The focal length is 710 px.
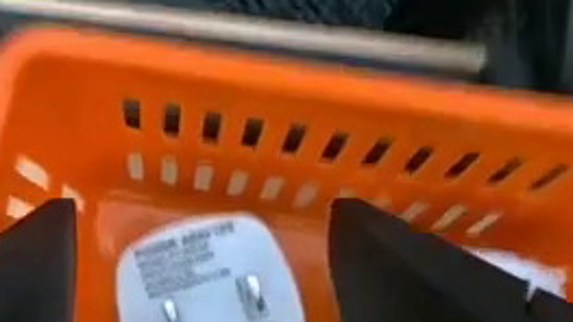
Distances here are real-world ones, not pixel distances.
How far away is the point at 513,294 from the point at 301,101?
0.044m

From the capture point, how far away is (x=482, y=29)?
16.6 cm

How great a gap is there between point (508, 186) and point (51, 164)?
81 millimetres

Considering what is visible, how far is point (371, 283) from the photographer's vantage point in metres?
0.097

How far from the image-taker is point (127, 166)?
0.144 metres

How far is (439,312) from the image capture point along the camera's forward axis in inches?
3.20

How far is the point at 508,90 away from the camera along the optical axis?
0.150 meters

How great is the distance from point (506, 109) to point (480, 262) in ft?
0.104

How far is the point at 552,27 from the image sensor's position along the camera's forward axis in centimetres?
14.3

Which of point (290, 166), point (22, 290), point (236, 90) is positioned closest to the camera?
point (22, 290)

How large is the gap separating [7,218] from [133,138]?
0.030 m

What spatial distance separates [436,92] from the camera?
111 mm

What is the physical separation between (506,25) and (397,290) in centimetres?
8.6

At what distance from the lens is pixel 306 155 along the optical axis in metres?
0.129

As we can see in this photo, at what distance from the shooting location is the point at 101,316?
149mm

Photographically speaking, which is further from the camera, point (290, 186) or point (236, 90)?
point (290, 186)

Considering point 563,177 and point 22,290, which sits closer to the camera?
point 22,290

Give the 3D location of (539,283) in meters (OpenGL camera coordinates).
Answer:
(0.042, -0.021, -0.135)

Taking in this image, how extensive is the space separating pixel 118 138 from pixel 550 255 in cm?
8.3

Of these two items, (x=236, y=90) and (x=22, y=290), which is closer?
(x=22, y=290)

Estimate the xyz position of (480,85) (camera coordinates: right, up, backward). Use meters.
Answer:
(0.039, 0.016, -0.159)

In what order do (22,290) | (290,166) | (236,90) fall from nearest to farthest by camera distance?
(22,290) → (236,90) → (290,166)

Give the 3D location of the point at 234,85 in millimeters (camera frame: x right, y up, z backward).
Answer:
(-8, 12, -110)
